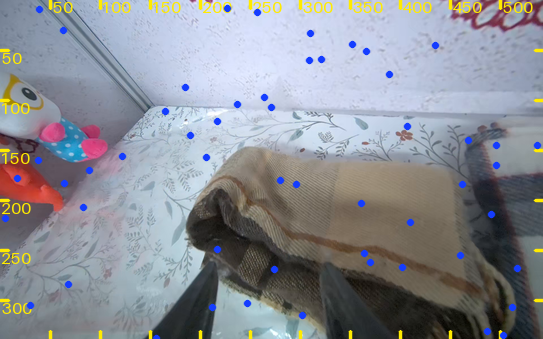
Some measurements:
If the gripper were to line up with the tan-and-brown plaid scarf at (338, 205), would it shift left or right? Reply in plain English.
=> From the hand's current position, the tan-and-brown plaid scarf at (338, 205) is to the right.
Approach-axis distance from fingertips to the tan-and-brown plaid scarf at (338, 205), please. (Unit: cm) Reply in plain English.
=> The remaining forward travel before the fingers are even with the tan-and-brown plaid scarf at (338, 205) is 8.5 centimetres.
